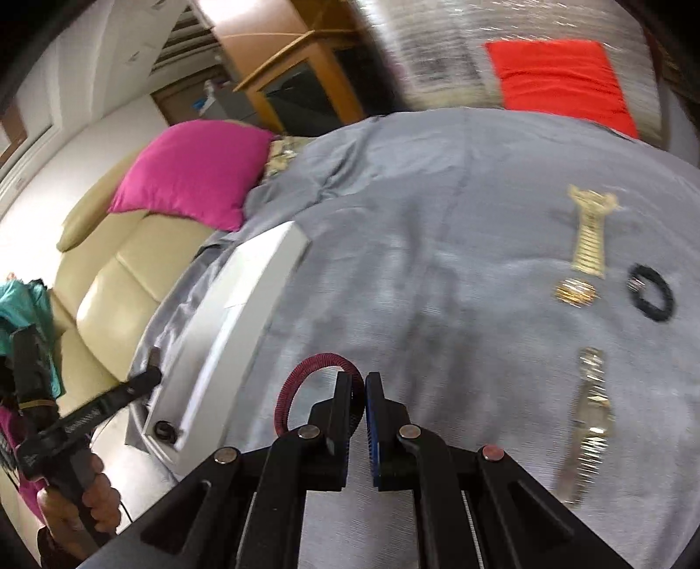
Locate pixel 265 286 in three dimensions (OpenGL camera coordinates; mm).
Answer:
(-104, 26, -304)

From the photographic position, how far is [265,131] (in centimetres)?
63.2

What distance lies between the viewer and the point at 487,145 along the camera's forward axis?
385mm

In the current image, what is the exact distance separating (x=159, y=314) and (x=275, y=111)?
85.6cm

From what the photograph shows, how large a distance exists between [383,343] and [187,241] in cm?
55.8

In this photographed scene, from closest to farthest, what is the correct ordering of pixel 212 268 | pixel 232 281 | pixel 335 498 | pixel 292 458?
pixel 292 458 < pixel 335 498 < pixel 232 281 < pixel 212 268

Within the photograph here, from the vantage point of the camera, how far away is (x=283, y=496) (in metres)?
0.05

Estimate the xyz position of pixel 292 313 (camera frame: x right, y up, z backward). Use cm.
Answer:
(-6.8, -0.5, -29.5)

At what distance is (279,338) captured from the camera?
278 millimetres

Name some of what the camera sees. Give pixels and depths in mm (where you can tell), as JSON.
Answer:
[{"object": "dark red bangle", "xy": [292, 385]}, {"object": "black ring", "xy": [652, 293]}, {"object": "gold bracelet", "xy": [591, 232]}, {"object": "grey blanket", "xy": [394, 184], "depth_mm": 437}, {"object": "silver watch", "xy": [589, 416]}, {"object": "gold ring", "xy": [575, 292]}]

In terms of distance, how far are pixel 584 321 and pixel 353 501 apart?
0.21 meters

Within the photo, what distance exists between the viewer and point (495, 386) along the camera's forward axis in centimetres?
15.8

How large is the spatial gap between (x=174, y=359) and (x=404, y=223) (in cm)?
35.6

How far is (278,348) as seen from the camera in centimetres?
27.0

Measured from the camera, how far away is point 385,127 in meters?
0.51

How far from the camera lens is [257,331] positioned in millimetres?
286

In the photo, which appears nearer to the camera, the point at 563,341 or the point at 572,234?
the point at 563,341

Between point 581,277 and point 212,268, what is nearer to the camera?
point 581,277
